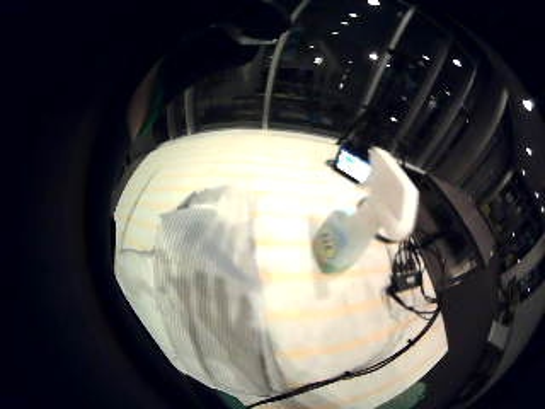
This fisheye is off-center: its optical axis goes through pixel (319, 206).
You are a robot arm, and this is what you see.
Estimate the distance between the camera and the surface at [324, 280]. Give it in m. Number only.
0.230
Is it the case that the surface at [295, 317] is closer to the camera than the surface at [264, 212]? Reply YES or NO.
YES
How far are the surface at [324, 280] and the surface at [295, 317] from each other (m)? Number only.
0.086
Tell me how far into the scene the surface at [278, 222] sits, measured from the camera. Give it in m. Number only.
0.286
